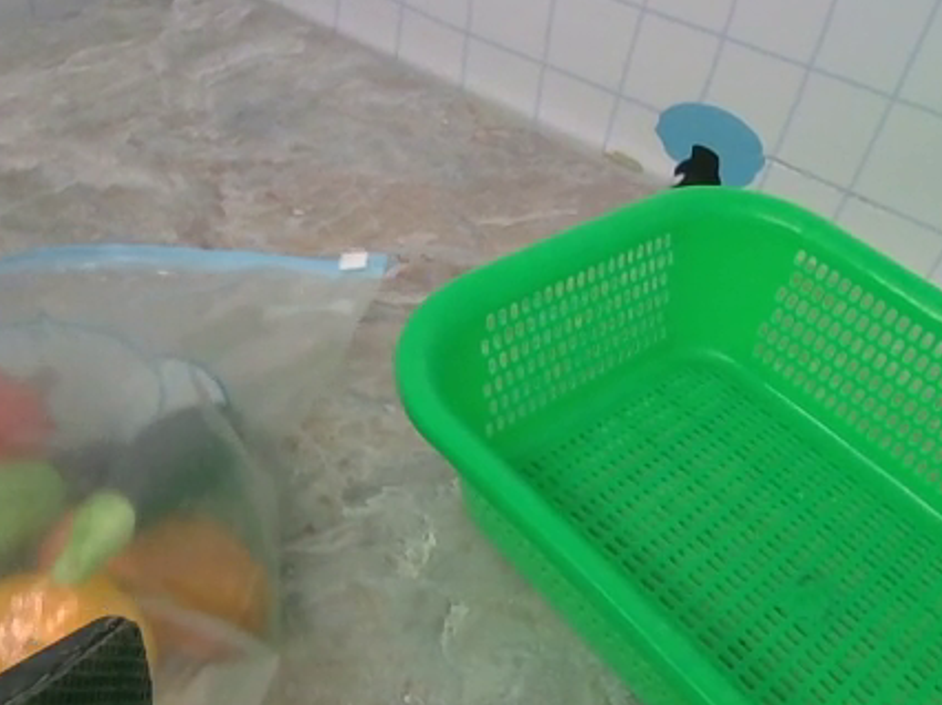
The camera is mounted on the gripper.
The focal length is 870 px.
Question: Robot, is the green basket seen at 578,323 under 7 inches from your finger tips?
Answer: nope

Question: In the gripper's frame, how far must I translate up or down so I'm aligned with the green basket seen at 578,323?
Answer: down by 4.3 inches

